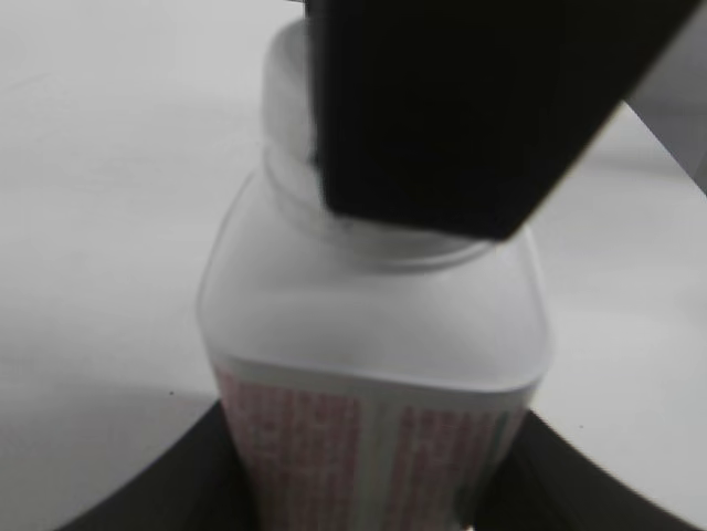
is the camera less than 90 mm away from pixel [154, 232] no
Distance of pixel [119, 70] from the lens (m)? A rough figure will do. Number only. 0.34
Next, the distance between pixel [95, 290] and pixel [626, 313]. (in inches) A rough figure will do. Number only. 8
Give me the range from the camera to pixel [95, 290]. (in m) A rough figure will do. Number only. 0.20
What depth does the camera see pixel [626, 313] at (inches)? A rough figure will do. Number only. 9
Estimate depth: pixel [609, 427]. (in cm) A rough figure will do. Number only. 18
